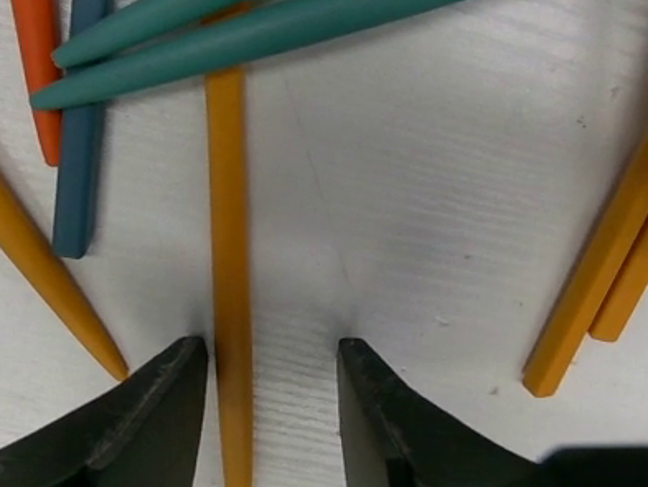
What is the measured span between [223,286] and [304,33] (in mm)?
54

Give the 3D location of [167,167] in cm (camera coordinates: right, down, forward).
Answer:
(-3.1, -1.5, 12.8)

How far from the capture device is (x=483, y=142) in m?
0.133

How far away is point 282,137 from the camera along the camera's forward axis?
0.128m

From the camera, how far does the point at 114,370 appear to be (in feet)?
0.476

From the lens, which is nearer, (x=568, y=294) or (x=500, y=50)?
(x=500, y=50)

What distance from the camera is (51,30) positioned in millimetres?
114

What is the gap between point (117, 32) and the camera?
0.113 m

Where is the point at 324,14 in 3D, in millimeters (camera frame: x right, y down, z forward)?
(0, -40, 113)

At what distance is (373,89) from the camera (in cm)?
12.6

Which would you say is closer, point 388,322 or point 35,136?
point 35,136

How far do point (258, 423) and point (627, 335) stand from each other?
0.302 ft

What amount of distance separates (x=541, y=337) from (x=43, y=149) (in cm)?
11.7

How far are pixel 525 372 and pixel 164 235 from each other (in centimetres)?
9.2

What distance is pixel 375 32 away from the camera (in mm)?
122

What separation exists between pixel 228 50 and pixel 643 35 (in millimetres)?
79

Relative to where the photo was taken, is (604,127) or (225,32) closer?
(225,32)

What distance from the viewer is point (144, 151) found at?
0.415ft

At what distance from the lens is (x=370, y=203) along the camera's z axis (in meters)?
0.136

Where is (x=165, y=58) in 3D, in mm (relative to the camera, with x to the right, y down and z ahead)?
(-28, -33, 114)

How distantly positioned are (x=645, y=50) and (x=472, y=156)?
0.038m
